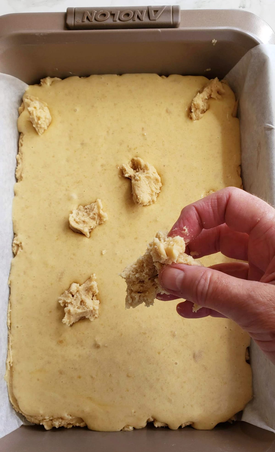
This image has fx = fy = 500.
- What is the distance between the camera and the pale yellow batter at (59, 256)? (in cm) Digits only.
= 45.4
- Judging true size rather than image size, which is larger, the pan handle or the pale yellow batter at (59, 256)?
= pale yellow batter
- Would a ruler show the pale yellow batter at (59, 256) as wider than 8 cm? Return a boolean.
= true
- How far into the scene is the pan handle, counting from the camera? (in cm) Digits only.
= 44.1
